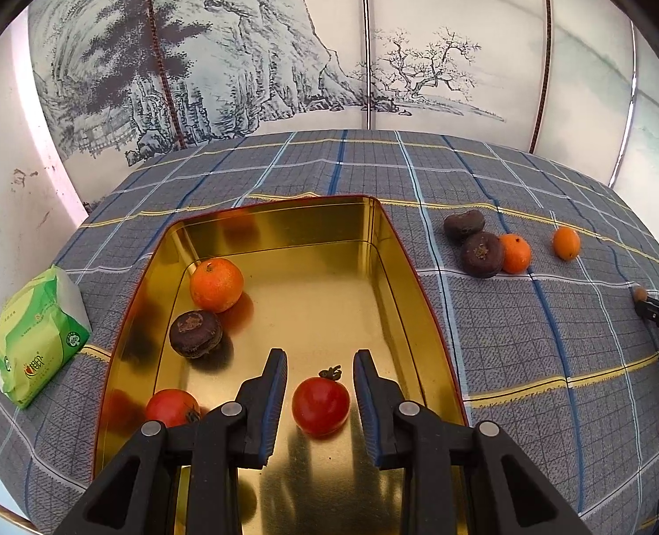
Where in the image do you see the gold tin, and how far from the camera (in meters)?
(279, 207), 0.211 meters

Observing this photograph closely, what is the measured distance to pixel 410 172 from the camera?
355mm

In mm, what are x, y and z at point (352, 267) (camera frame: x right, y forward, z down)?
(19, 224, 0)

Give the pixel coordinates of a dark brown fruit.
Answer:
[196, 327]

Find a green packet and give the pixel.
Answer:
[39, 337]

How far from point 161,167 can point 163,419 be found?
1.738ft

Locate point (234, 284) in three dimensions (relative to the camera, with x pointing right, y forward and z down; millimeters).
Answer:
(-67, 184, 12)

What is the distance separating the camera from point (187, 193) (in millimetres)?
347

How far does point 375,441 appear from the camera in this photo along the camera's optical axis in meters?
0.065

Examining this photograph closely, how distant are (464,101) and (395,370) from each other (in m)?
0.695

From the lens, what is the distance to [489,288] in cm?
20.2

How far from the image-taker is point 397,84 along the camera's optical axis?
539 millimetres

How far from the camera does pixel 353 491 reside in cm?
10.7

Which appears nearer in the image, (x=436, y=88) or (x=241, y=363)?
(x=241, y=363)

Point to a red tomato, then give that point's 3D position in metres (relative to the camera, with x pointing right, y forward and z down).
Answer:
[321, 405], at (-0.004, 0.118, 0.065)

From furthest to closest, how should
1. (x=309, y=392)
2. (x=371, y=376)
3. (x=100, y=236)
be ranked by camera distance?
(x=100, y=236) > (x=309, y=392) > (x=371, y=376)

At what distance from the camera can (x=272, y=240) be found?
232 mm

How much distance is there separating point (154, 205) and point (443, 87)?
674 millimetres

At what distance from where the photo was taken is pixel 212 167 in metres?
0.410

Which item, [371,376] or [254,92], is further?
[254,92]

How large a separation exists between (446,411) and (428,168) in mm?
353
